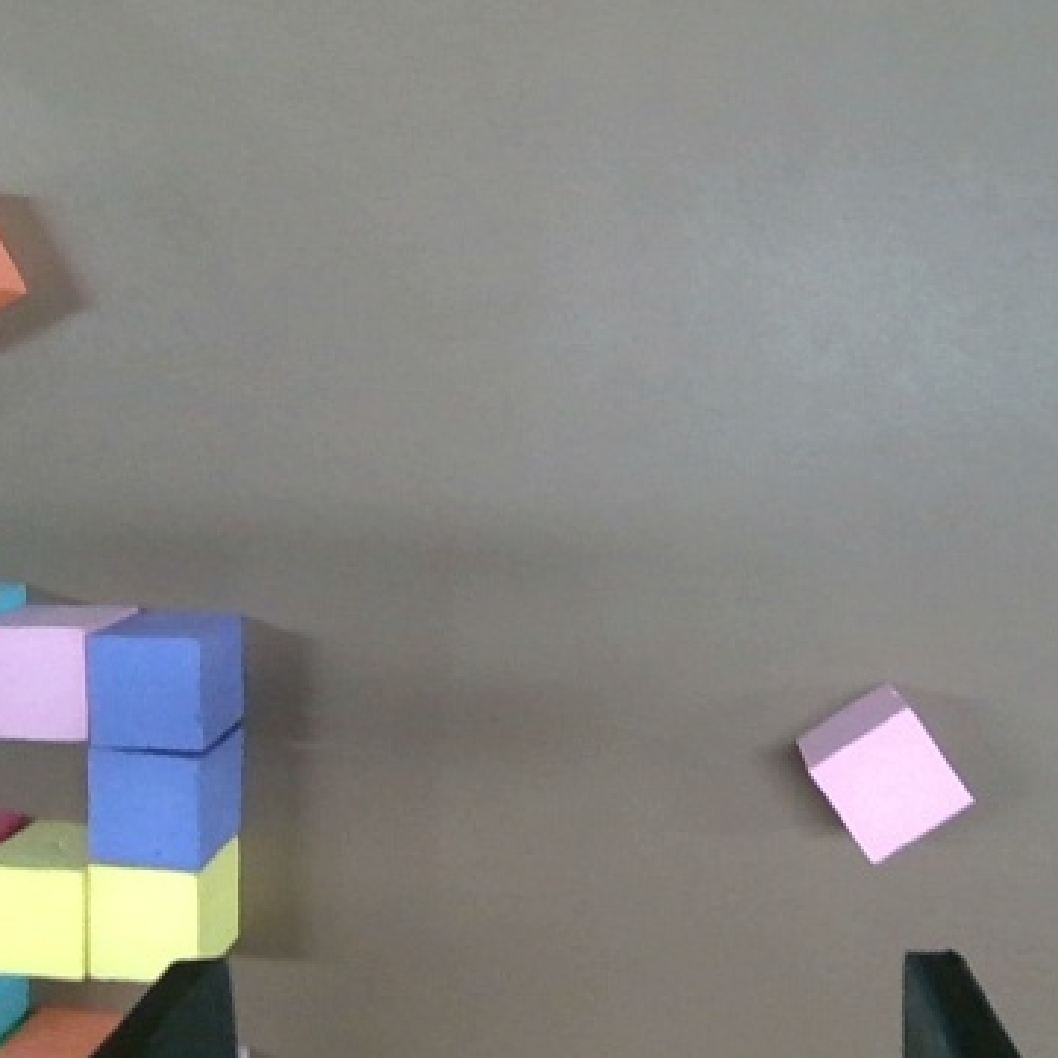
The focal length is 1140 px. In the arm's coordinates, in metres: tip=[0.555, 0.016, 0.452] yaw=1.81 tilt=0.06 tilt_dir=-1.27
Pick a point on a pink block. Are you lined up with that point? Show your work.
Pink block: pixel (880, 768)
Where the gripper would land: (665, 564)
Offset right in the picture ~ 0.107 m
Offset up in the picture ~ -0.095 m
Picture right, in the arm's axes = (cos(yaw), sin(yaw)) = (cos(1.81), sin(1.81)) = (-0.237, 0.972)
Picture up, in the arm's axes = (-sin(yaw), cos(yaw)) = (-0.972, -0.237)
Move = offset right * picture right + offset up * picture up = 0.107 * (-0.237, 0.972) + (-0.095) * (-0.972, -0.237) = (0.067, 0.127) m
Target = tip + move = (0.555, 0.016) + (0.067, 0.127) = (0.622, 0.143) m
Distance to move = sqrt(0.067**2 + 0.127**2) = 0.144 m
Lined up (within 0.02 m)? 0.144 >= 0.02, so no
